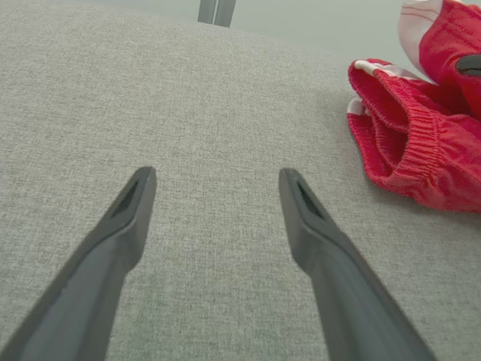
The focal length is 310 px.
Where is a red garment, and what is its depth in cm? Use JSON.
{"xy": [436, 157], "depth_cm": 16.9}
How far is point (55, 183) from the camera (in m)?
0.163
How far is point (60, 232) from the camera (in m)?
0.147
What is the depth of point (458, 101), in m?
0.195
